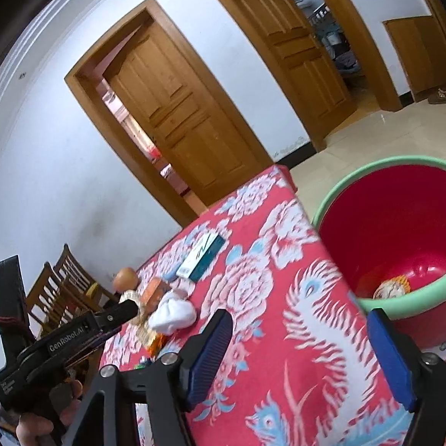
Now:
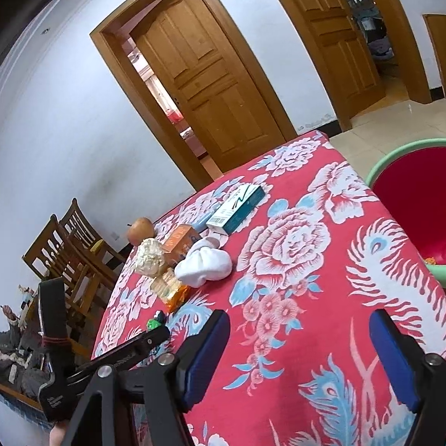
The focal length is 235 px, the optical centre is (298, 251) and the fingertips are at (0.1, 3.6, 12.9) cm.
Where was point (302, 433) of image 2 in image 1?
out of view
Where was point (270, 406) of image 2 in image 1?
[226, 434]
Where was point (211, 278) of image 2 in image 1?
[179, 326]
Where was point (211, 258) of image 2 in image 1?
[176, 310]
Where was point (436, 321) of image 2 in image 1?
[359, 361]
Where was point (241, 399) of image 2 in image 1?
[206, 429]
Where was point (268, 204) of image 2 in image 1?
[226, 251]
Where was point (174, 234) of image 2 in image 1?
[149, 286]
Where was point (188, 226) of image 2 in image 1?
[159, 278]
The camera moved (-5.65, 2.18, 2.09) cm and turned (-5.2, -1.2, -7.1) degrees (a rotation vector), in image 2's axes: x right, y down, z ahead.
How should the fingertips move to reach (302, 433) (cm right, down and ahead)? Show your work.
Same point in image 1: out of view, so can't triangulate
Estimated depth: about 12.2 cm
Right of the camera: about 0.3 cm
Down from the camera: about 12.2 cm
From the fingertips = (right, down, depth) - fingertips = (0.3, 12.2, 12.2) - (0.1, 3.6, 12.9) = (0.2, 8.6, -0.7) cm
Between the fingers? no
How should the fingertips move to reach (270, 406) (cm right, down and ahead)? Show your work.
Same point in image 1: (226, 434)
Lens distortion: too large to triangulate
Estimated depth: about 14.4 cm
Right of the camera: about -2.1 cm
Down from the camera: about 11.3 cm
From the fingertips = (right, down, depth) - fingertips = (-2.1, 11.3, 14.4) - (0.1, 3.6, 12.9) = (-2.2, 7.7, 1.5) cm
Between the fingers? no
